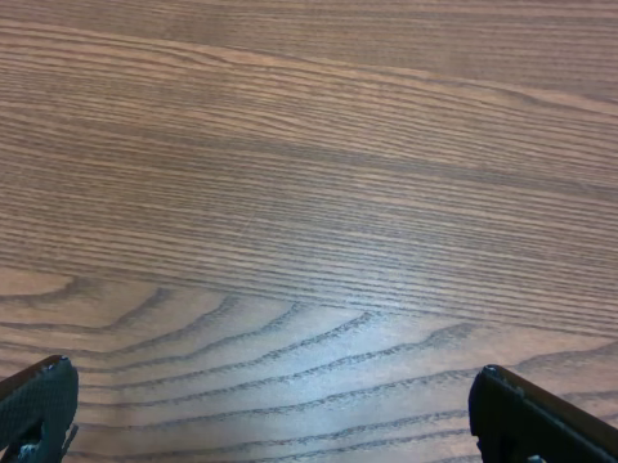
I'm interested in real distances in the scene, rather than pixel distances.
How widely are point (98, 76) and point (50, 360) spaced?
205 mm

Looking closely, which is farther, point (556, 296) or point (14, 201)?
point (556, 296)

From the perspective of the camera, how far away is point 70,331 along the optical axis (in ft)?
0.559

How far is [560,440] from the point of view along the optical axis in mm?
70

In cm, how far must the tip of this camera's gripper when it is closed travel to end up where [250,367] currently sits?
8.6

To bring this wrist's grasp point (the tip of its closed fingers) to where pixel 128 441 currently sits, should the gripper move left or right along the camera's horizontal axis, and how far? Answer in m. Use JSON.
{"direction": "left", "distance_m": 0.062}

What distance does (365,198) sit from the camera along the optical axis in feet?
0.735

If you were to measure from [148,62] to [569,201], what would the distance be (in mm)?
257

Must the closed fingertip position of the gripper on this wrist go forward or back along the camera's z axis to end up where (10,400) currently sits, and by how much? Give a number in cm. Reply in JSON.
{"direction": "back", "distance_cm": 2.6}

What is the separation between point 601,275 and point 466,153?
3.67 inches

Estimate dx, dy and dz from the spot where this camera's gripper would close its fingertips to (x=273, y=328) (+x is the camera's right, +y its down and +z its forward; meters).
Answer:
(-0.008, 0.009, 0.090)

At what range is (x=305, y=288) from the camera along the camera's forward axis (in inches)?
7.73

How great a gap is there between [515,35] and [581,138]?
0.093m

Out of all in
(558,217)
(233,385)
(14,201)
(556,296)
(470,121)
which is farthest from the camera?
(470,121)

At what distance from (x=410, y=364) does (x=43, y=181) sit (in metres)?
0.197

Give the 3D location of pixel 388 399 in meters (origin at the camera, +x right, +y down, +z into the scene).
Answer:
(0.033, 0.071, 0.179)

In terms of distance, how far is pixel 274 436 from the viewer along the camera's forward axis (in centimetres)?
16.6

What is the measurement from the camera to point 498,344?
199 mm

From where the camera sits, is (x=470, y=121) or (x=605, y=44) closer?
(x=470, y=121)

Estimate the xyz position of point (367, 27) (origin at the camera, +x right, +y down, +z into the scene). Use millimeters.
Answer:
(39, -139, 288)

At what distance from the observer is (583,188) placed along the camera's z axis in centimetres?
25.0

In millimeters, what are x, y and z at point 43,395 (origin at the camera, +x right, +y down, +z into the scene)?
(-53, 33, 78)

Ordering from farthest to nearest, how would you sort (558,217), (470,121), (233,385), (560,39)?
1. (560,39)
2. (470,121)
3. (558,217)
4. (233,385)

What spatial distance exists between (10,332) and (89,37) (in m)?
0.183

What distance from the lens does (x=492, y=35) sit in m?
0.303

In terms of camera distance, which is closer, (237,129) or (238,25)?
(237,129)

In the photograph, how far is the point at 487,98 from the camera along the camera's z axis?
273mm
